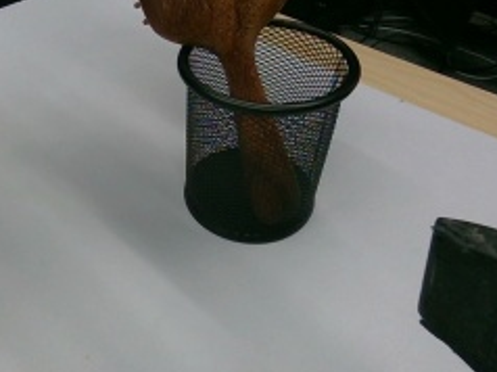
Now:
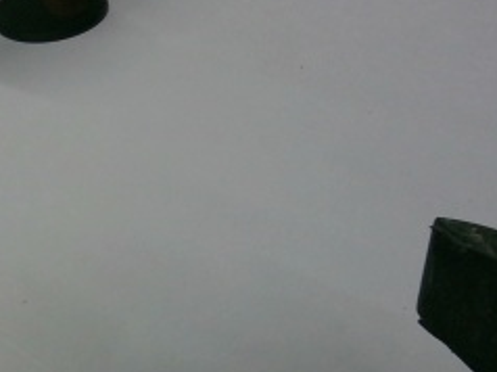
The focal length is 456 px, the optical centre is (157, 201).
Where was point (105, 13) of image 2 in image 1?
[311, 214]
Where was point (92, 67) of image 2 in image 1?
[296, 305]
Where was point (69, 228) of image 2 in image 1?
out of view
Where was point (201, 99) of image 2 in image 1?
out of view
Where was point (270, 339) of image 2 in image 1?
out of view
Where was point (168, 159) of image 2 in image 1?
out of view
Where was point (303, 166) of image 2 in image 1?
out of view
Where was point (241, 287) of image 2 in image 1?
out of view
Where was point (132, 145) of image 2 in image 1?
out of view
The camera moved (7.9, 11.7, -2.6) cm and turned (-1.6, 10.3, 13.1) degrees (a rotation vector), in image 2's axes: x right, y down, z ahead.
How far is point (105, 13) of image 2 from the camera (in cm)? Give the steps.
In image 1: (311, 214)
Lens distortion: small
With the camera's turn undone = (311, 214) rotated by (1.6, -10.3, -13.1) degrees = (222, 176)
Disparity in y = 176 - 13 = 163 px
Pixels from centre = 176 - 201 = -25 px
Depth = (focal length * move down - pixels from centre * move ahead) / disparity = (456 * 11.7 - (-25) * (-2.6)) / 163 = (5335.2 - 65) / 163 = 5270.2 / 163 = 32.3 cm
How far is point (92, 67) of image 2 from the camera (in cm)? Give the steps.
In image 1: (296, 305)
Lens distortion: small
With the camera's turn undone = (296, 305) rotated by (1.6, -10.3, -13.1) degrees = (228, 264)
Disparity in y = 264 - 67 = 197 px
Pixels from centre = 264 - 201 = 63 px
Depth = (focal length * move down - pixels from centre * move ahead) / disparity = (456 * 11.7 - 63 * (-2.6)) / 197 = (5335.2 - (-163.8)) / 197 = 5499 / 197 = 27.9 cm
